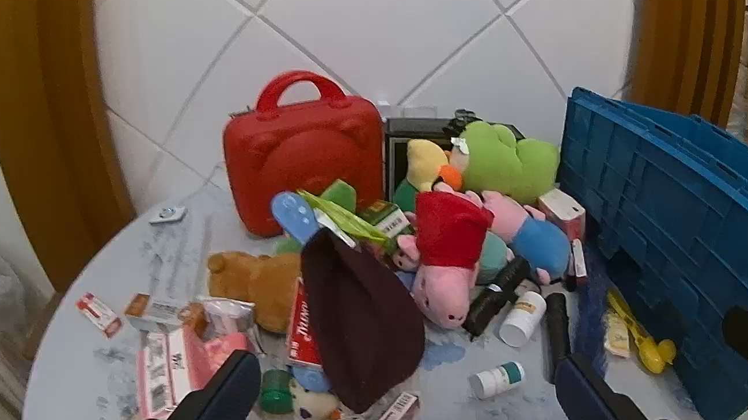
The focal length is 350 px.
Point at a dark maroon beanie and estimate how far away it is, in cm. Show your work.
Position in the image: (363, 323)
Opposite edges: (301, 252), (402, 383)
Span in the image = sqrt((402 - 301)^2 + (383 - 252)^2) = 165 px
Physical span ≈ 17.9 cm
Depth = focal length * physical span / span in the image = 350 * 17.9 / 165 = 38.0 cm
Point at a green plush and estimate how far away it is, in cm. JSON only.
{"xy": [507, 163], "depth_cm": 59.6}
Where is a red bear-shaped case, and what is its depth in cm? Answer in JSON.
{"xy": [302, 151], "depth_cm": 57.6}
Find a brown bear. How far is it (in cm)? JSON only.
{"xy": [257, 280], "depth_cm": 40.9}
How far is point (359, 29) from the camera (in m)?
0.71
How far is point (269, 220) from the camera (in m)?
0.61
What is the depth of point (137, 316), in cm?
37.8
